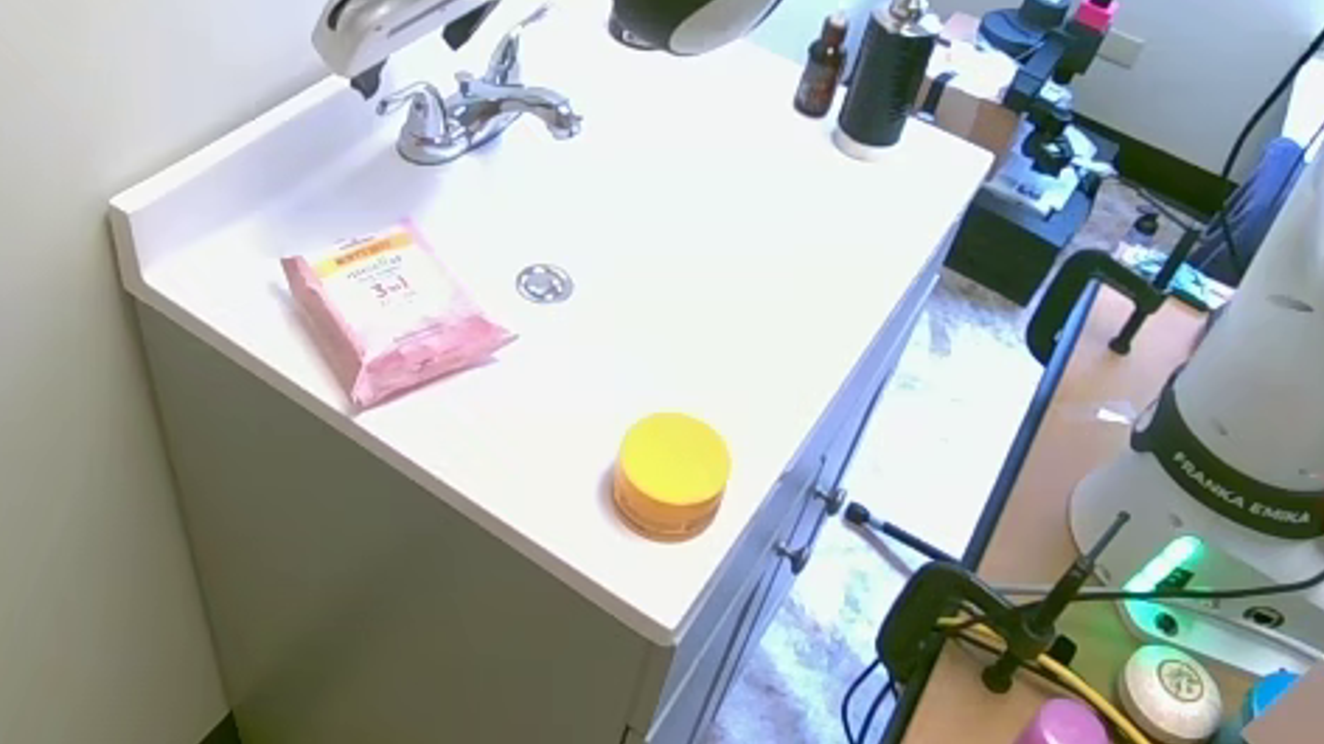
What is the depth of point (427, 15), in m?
0.72
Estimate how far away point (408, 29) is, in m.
0.72
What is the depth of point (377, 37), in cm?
68.8
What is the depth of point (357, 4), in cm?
66.0
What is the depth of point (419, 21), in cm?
71.8
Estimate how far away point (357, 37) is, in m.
0.68
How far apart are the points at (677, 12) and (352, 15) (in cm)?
20.2
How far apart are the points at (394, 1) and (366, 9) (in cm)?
1.8
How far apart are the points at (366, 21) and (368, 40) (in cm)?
1.5
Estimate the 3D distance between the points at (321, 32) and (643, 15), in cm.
21.9
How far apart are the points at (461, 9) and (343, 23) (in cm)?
10.8
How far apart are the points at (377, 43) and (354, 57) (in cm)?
1.7
